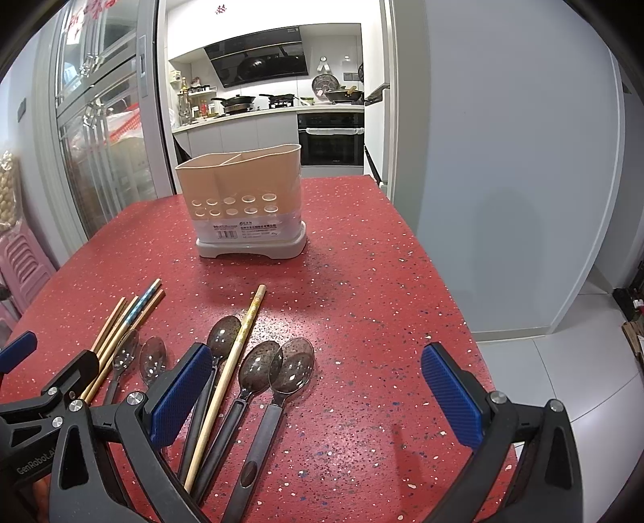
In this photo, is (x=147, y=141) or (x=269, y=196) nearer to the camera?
(x=269, y=196)

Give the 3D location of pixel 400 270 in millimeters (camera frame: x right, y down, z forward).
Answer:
(101, -6, 282)

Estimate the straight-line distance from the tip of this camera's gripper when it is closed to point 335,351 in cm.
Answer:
7.8

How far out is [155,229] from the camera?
1.418 feet

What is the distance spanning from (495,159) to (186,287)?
25.99 inches

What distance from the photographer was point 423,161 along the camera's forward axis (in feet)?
1.509

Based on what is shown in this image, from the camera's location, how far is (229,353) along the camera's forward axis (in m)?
0.199

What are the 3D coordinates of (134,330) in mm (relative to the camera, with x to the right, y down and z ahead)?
(-192, 59, 207)

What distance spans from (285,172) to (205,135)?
2.162 meters

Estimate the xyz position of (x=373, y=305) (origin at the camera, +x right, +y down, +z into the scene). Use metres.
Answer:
(0.058, 0.030, 0.241)

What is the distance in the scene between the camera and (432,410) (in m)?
0.148

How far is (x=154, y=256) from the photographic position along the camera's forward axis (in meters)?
0.347

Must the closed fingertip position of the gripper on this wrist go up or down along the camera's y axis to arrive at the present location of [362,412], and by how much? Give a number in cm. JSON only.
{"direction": "down", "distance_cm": 6.1}

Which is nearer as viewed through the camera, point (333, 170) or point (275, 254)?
point (275, 254)

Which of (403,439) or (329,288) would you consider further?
(329,288)

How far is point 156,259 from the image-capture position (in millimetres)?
338

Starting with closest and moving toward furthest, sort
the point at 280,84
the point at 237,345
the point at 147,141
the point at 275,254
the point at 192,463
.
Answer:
the point at 192,463, the point at 237,345, the point at 275,254, the point at 147,141, the point at 280,84

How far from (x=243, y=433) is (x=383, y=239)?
0.975ft

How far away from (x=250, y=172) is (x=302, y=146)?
72.33 inches

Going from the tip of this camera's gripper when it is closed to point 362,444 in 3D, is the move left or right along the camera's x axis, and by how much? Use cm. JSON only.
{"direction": "right", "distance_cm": 3.1}

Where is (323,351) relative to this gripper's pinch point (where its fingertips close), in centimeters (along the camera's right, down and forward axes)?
(0.6, 2.7, 7.2)

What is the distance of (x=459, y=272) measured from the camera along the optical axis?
62.3 centimetres

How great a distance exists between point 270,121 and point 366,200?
1736 millimetres

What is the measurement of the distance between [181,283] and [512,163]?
71.4 cm

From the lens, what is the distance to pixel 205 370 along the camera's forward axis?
0.335 feet

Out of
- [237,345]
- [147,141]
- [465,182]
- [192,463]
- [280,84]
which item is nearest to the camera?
[192,463]

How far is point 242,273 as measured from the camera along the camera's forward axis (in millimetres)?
295
